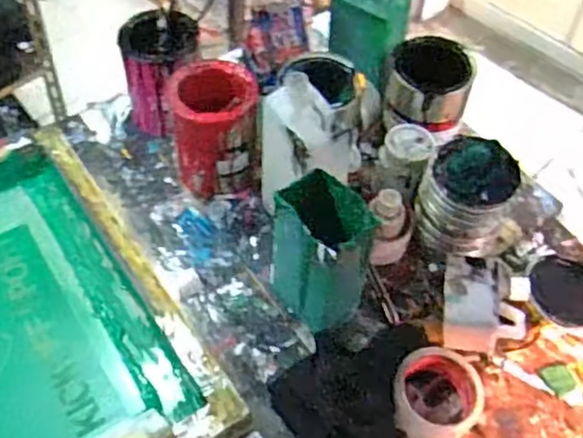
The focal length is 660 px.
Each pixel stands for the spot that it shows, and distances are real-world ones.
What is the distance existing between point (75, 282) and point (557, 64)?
1994mm

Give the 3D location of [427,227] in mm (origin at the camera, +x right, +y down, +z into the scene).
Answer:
(164, 10, 798)

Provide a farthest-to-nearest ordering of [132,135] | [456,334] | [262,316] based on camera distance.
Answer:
[132,135]
[262,316]
[456,334]

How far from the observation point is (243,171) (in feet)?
2.840

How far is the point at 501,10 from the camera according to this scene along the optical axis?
2378 millimetres

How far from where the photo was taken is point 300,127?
0.708 metres

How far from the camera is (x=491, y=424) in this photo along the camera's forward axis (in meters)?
0.724

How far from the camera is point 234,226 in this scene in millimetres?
861

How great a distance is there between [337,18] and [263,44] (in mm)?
102

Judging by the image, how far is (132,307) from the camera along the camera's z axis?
771 mm

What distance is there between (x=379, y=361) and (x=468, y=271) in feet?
0.471

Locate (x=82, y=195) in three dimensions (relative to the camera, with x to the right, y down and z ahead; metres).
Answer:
(-0.263, -0.029, 0.829)

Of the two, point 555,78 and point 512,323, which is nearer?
point 512,323

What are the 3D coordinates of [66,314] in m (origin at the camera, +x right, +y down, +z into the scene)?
(-0.260, 0.110, 0.762)

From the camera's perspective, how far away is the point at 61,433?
0.672 m

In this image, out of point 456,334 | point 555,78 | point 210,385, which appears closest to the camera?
point 210,385

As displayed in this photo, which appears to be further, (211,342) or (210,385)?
(211,342)

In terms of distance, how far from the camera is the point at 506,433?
72.3 cm

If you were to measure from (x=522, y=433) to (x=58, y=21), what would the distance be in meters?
2.424

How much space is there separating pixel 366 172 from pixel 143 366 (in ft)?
1.344

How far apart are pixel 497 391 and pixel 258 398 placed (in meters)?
0.269

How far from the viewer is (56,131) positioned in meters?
0.921

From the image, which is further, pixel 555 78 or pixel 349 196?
pixel 555 78
